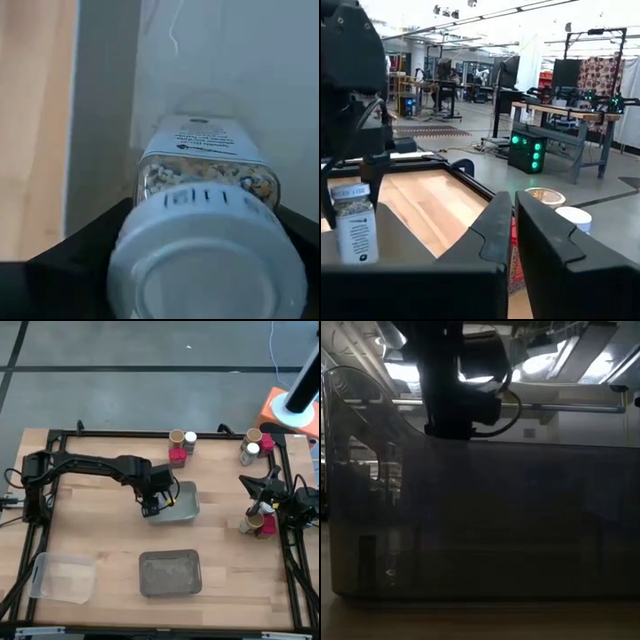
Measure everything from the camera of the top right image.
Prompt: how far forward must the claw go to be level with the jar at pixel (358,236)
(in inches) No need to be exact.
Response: 7 in

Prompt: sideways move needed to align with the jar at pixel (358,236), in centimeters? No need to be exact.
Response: left 15 cm

